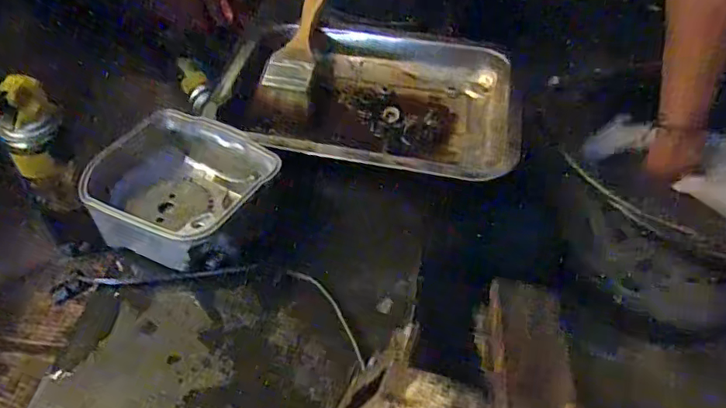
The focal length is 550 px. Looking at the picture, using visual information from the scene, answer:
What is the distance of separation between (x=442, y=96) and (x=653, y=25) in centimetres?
27.2

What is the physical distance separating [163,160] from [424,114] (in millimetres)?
233

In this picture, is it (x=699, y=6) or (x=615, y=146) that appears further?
(x=615, y=146)

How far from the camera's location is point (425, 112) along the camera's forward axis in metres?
0.510

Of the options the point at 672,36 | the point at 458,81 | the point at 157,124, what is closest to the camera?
the point at 157,124

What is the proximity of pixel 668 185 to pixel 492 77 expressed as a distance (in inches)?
10.91

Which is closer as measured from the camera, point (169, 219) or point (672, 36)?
point (169, 219)

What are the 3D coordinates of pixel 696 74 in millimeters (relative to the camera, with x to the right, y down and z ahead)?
(362, -141, 620)

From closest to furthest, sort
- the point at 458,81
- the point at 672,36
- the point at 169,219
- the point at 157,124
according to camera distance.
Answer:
the point at 169,219 < the point at 157,124 < the point at 458,81 < the point at 672,36

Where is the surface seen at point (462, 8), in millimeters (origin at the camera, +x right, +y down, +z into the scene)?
(117, -231, 657)

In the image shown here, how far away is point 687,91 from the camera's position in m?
0.626

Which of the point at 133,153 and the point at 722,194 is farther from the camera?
the point at 722,194

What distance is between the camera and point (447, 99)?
52.5 centimetres

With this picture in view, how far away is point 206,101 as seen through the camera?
0.462 m

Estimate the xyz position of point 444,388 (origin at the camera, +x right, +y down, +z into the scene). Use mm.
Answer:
(31, 70, 213)

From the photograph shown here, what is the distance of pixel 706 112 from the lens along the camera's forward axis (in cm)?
62.8

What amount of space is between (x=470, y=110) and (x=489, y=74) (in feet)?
0.163

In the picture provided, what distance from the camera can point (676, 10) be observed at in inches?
23.84

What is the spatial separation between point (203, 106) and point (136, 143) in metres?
0.068

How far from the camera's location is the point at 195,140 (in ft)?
1.483

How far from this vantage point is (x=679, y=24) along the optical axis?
2.000 ft

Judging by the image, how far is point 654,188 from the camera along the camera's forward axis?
2.159ft

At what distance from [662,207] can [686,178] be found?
0.041 meters
